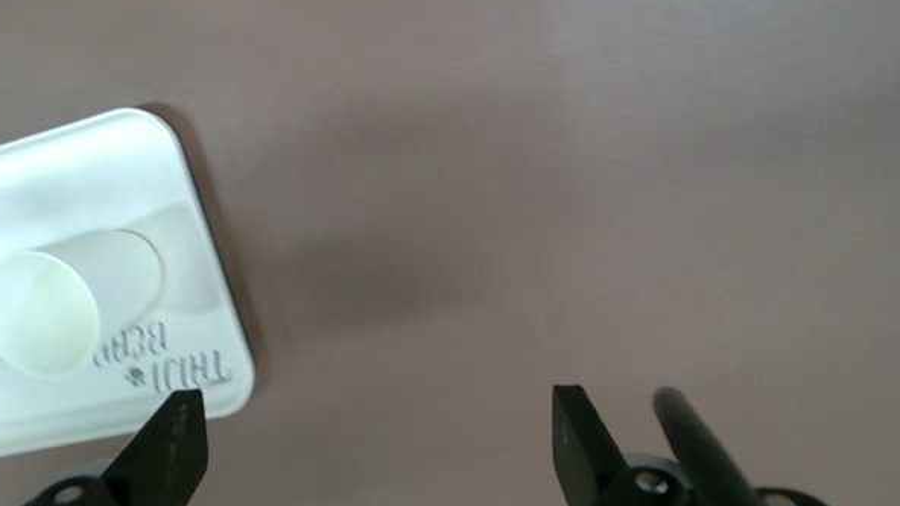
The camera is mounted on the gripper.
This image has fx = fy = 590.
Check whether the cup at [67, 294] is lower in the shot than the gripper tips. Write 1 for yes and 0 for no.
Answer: 0
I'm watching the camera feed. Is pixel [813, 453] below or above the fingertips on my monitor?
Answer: Below
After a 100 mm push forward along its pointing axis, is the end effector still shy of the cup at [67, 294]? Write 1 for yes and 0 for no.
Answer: 1
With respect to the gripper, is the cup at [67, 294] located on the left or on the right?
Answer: Left
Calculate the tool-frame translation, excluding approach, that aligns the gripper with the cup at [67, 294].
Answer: Left by 189 mm and down by 25 mm
